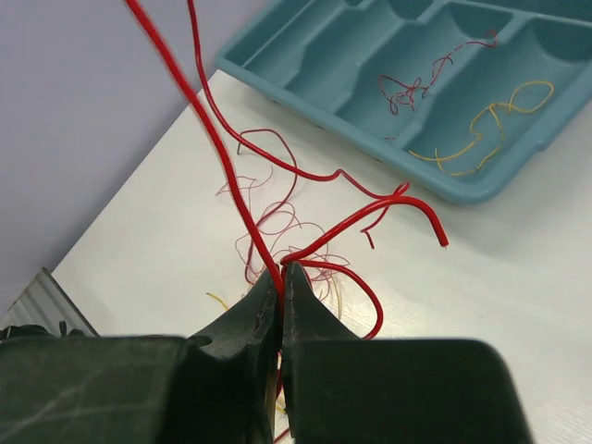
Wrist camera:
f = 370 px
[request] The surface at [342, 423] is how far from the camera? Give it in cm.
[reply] About 2.9 cm.
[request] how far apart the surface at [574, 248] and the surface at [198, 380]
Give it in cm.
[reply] My estimate is 41.9 cm.
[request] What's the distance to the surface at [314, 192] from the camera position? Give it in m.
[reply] The surface at [314, 192] sits about 0.510 m away.
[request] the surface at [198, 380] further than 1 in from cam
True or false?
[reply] True
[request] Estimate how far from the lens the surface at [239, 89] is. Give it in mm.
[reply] Approximately 704 mm.
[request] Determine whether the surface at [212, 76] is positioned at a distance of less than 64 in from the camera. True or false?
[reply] True
